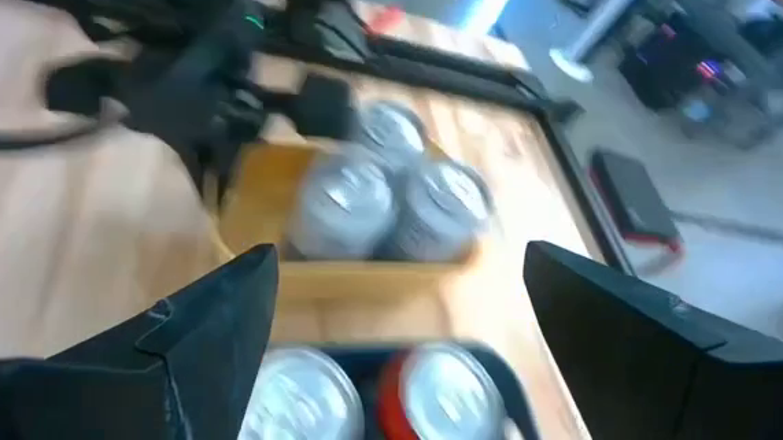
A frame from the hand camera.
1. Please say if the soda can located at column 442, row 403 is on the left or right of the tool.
Right
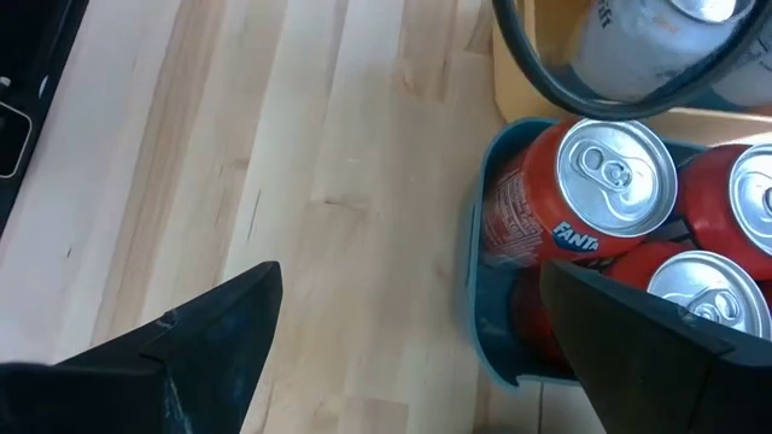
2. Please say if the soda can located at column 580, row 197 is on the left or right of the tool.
Right
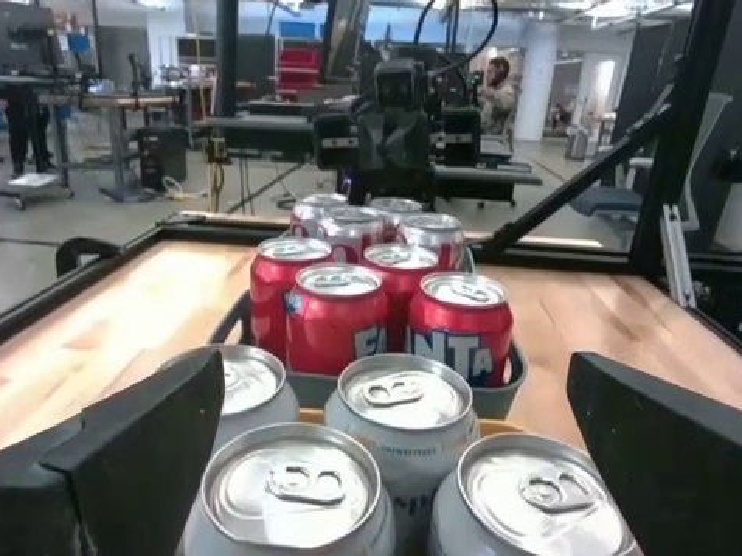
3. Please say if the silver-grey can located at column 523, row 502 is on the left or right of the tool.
Right
